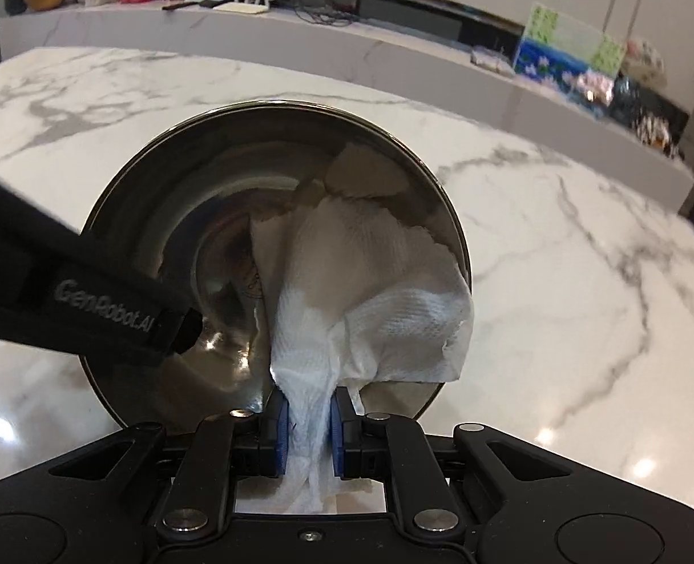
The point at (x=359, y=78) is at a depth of 136.5 cm.
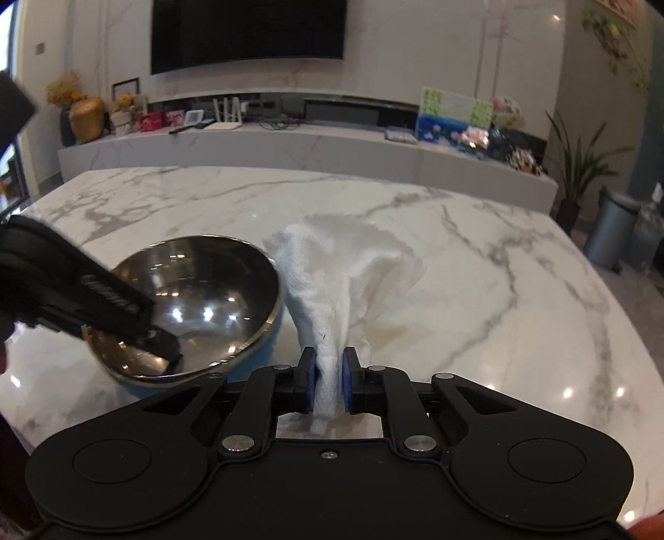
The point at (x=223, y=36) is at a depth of 123.6 cm.
